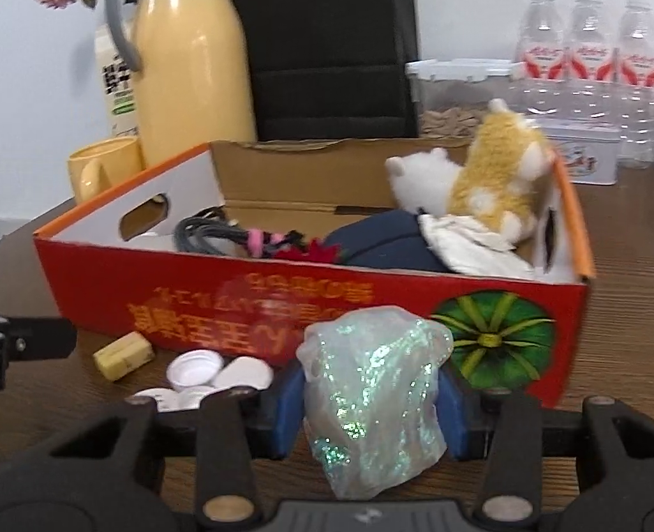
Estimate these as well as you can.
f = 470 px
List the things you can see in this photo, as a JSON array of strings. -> ["robot gripper", "shiny iridescent plastic-like bundle", "red cardboard box", "plush toys", "bundled cables", "dark blue fabric item", "white cloth or tissue", "white bottle caps", "small yellowish block", "yellow pitcher", "yellow mug", "clear plastic bottles", "clear container with white lid", "small white box or tin", "black chair", "wooden table"]
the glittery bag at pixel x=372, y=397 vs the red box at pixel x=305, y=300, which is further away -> The red box.
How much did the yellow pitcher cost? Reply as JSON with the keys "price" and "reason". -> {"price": null, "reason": "The photo doesn't show what the pitcher cost."}
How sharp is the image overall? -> Fairly clear, but a little soft and grainy.
